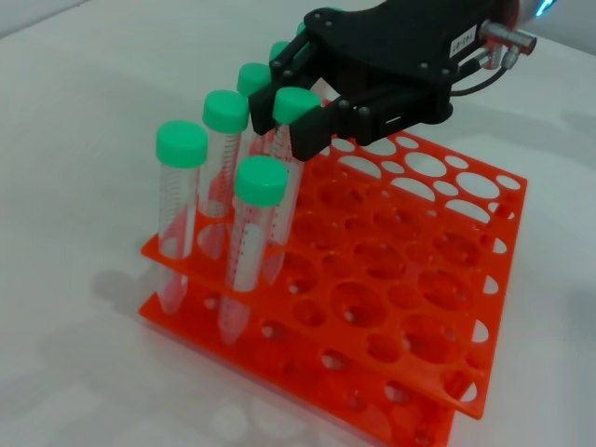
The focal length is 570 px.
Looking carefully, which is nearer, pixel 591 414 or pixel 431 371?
pixel 431 371

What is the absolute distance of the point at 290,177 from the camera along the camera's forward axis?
261 millimetres

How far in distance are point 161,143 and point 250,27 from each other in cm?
42.0

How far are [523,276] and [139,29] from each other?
40.4 centimetres

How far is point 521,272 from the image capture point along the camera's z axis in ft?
1.312

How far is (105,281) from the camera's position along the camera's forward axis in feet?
1.025

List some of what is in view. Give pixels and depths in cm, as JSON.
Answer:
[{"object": "rack", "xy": [391, 308], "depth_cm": 26.8}]

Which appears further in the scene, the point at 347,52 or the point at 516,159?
the point at 516,159

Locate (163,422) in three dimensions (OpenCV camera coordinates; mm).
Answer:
(-59, 90, 261)

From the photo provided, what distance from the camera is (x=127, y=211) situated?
1.169 feet

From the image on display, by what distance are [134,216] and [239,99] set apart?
133mm

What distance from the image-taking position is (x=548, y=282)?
1.304 ft

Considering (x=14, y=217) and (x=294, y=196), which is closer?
(x=294, y=196)

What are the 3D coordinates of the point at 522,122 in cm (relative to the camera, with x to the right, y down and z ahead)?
(23.4, -10.5, 57.9)

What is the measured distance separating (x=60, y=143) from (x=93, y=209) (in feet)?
0.228

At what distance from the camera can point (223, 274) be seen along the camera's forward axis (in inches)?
10.38

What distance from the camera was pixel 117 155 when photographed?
39.5 centimetres

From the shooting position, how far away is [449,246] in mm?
334
